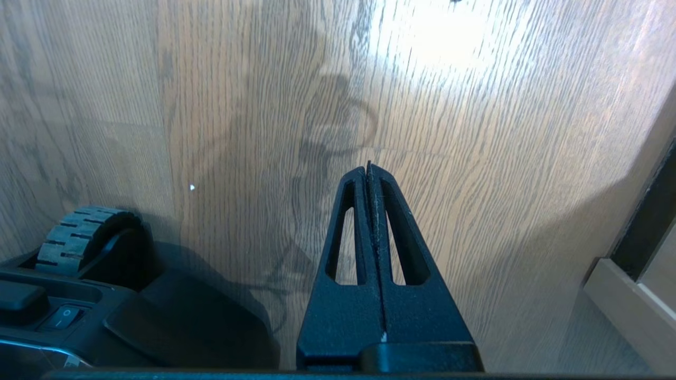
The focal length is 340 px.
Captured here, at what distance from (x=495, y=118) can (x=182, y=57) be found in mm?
383

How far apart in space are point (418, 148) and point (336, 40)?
0.16 m

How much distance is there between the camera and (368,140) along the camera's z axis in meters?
0.43

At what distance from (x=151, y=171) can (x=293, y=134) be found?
0.21m

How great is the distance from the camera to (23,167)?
1.574 ft

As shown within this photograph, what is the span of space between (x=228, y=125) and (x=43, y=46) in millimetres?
238

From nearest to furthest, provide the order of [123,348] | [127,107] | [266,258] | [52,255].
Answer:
[123,348], [52,255], [127,107], [266,258]

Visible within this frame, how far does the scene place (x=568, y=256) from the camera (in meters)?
0.48

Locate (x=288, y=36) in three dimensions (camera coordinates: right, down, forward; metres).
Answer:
(-0.056, -0.175, 0.386)

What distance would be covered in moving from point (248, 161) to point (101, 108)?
0.655 feet

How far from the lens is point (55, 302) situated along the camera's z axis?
323 mm

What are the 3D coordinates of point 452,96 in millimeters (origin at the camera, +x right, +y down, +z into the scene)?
(136, -110, 401)

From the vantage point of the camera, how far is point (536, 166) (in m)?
0.43

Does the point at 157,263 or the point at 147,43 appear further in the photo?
the point at 157,263

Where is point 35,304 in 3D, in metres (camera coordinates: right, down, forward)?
(-0.272, 0.104, 0.302)

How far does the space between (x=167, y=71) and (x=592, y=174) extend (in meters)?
0.55

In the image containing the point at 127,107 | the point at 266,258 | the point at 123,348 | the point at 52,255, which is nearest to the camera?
the point at 123,348

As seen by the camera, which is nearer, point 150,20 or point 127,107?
point 150,20

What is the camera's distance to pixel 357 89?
40.5 centimetres

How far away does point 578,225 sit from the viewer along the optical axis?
460 millimetres

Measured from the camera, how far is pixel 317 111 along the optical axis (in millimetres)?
418

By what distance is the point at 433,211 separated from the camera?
1.520 feet
